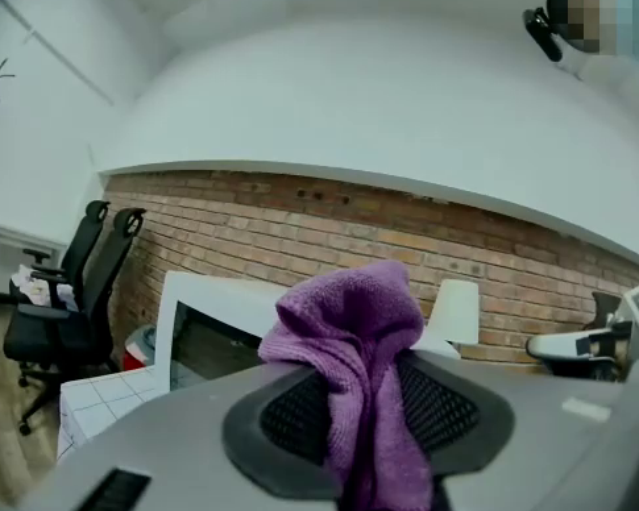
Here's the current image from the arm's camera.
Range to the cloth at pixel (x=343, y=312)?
10.1cm

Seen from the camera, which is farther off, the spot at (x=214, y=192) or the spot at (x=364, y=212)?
the spot at (x=214, y=192)

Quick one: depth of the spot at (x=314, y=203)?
80.2cm

